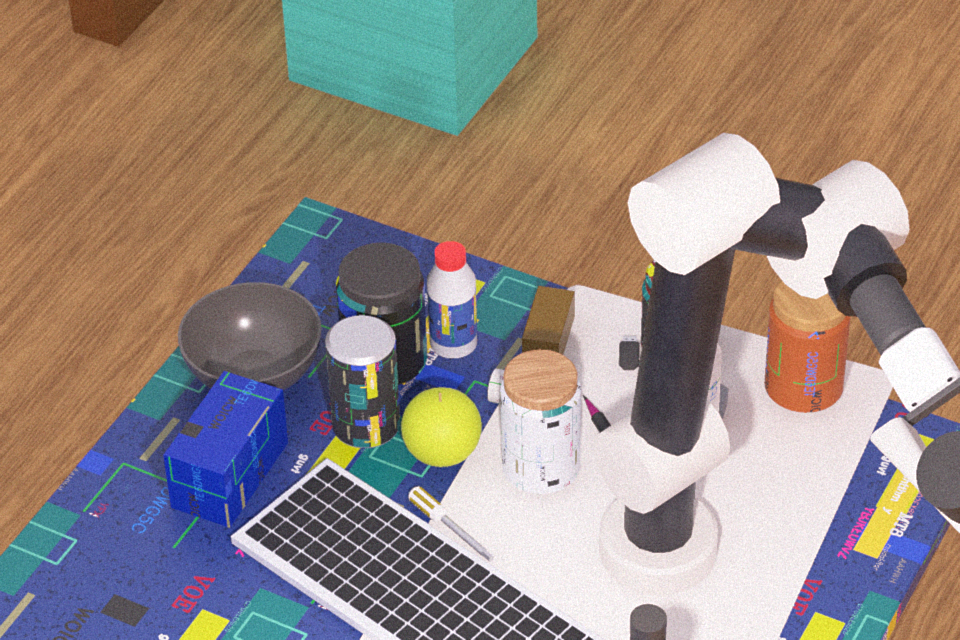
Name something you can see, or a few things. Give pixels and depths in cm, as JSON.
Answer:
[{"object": "jar", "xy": [805, 351], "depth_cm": 268.5}]

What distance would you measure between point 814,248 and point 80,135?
2145 mm

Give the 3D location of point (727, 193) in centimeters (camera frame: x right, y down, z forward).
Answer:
(19.6, -10.0, 224.6)

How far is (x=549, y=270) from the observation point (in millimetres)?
4009

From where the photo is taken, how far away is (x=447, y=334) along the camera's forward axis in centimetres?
279.4

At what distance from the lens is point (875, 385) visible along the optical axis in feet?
9.108

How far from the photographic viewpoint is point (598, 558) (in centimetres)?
262.3

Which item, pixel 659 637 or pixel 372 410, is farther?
pixel 372 410

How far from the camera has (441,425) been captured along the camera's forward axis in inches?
104.78

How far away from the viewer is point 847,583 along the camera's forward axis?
8.522ft

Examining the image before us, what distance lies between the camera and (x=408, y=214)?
4100 millimetres

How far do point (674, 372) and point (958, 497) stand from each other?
1.306 ft

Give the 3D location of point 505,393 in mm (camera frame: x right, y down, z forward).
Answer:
(24, 68, 2621)

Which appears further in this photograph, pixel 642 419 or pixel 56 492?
pixel 56 492

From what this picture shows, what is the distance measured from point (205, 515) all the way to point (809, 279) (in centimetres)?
66.8

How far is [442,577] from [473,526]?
0.083 metres

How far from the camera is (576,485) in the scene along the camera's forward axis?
268.9 cm

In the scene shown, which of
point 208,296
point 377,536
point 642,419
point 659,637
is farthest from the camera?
point 208,296
